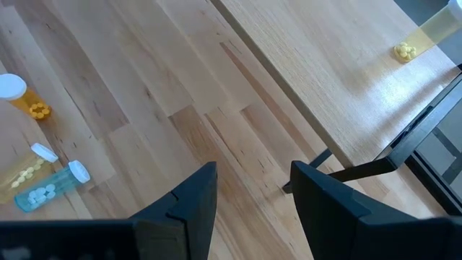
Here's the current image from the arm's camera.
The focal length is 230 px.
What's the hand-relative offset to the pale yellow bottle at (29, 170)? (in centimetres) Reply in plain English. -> The three-part move needed to put the fingertips on the pale yellow bottle at (29, 170) is 24.2 cm left, 7.6 cm down and 13.0 cm forward.
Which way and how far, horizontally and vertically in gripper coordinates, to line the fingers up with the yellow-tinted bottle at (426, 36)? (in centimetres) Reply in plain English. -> The alignment correction needed for the yellow-tinted bottle at (426, 36) in gripper coordinates is 16.9 cm right and 6.2 cm up.
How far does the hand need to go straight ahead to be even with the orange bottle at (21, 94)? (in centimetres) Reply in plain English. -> Ignoring sideways offset, the orange bottle at (21, 94) is ahead of the fingertips along the approach axis by 13.2 cm.
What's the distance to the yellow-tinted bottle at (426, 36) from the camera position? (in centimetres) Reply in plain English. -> Looking through the camera, the yellow-tinted bottle at (426, 36) is about 21.9 cm away.
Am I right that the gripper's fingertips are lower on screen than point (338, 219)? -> No.
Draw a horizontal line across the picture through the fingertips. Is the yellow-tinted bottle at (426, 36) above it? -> Yes.
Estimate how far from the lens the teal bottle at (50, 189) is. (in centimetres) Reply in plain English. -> The camera sees the teal bottle at (50, 189) at a depth of 25.2 cm.
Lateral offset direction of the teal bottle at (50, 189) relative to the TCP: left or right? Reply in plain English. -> With respect to the fingers, the teal bottle at (50, 189) is located on the left.
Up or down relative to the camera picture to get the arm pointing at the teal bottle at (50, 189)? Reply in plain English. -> In the camera picture, the jaws need to travel toward the teal bottle at (50, 189) by going down.
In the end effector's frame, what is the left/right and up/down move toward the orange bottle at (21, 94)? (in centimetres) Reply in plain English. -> To aim the arm at the orange bottle at (21, 94), jog it 22.5 cm left and 0.8 cm up.
